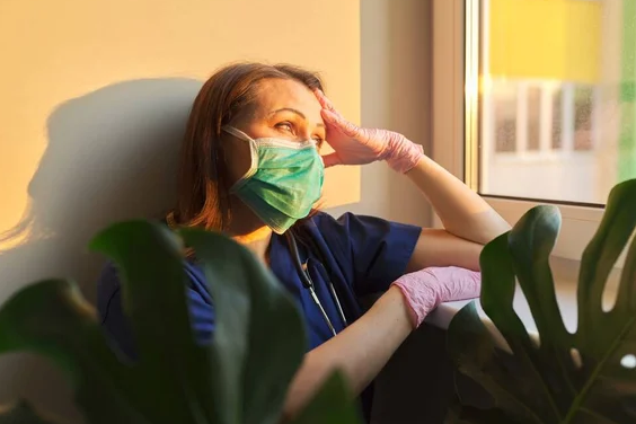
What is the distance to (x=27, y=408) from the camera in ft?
1.36

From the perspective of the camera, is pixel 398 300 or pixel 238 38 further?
pixel 238 38

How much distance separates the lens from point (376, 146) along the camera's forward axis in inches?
47.6

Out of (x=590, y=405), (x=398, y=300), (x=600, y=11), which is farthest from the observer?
(x=600, y=11)

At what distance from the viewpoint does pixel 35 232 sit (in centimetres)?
103

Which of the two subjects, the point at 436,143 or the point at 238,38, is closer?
the point at 238,38

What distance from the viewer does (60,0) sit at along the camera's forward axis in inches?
40.2

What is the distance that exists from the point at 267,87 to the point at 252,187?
0.18 metres

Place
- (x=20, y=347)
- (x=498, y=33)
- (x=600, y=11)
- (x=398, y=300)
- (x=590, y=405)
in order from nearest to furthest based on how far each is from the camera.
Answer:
(x=20, y=347)
(x=590, y=405)
(x=398, y=300)
(x=600, y=11)
(x=498, y=33)

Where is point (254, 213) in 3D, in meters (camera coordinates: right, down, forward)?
(-0.11, 0.00, 1.10)

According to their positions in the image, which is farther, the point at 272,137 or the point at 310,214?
the point at 310,214

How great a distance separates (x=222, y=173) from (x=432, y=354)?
0.53 meters

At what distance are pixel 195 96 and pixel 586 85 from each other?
2.55ft

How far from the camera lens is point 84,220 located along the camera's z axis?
107cm

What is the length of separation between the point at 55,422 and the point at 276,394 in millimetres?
151

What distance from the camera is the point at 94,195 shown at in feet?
3.54

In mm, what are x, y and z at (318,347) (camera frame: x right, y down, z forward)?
(1, 201, 916)

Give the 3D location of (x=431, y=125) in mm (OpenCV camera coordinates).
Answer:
(275, -209, 1501)

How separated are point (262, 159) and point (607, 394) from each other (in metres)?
0.61

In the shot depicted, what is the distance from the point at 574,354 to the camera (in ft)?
2.12

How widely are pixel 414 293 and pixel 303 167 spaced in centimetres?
28

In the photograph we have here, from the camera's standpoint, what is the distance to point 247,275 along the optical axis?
42 centimetres

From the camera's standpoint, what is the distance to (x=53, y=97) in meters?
1.03
